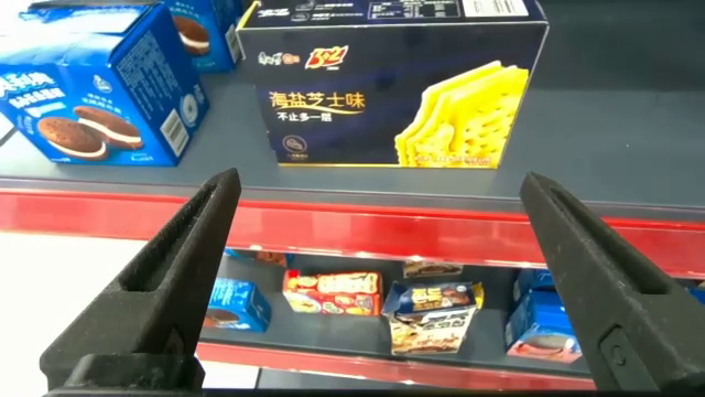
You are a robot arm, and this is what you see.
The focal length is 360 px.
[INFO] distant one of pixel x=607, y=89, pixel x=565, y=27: pixel x=565, y=27
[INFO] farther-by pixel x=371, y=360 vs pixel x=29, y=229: 0.27 m
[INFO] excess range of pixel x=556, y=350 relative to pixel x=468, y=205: 0.26 m
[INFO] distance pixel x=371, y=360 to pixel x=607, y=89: 0.46 m
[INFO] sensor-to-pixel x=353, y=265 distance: 0.59 m
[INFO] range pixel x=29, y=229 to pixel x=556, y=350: 0.61 m
